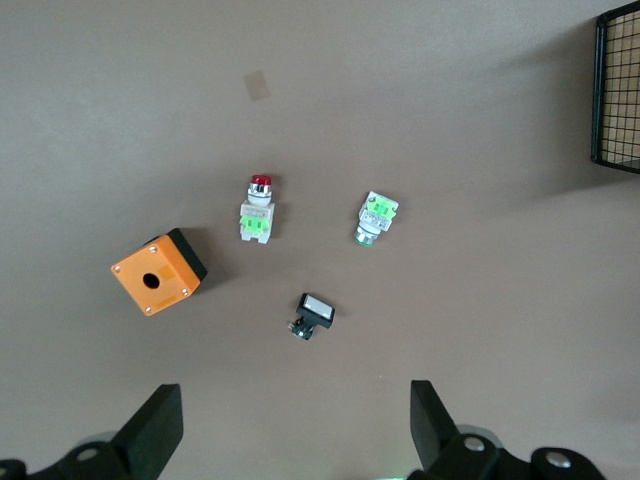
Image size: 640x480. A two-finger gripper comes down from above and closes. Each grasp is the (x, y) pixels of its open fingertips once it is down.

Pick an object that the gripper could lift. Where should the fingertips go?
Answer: [[294, 299], [337, 315]]

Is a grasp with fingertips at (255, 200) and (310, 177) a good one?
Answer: No

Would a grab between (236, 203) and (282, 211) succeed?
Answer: Yes

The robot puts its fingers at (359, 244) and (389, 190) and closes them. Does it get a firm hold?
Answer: Yes

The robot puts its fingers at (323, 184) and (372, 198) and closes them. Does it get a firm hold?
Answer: No

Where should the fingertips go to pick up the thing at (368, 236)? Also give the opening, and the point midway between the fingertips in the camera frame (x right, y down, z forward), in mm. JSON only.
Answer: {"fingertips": [[350, 209], [393, 226]], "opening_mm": 59, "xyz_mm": [62, -33, 487]}

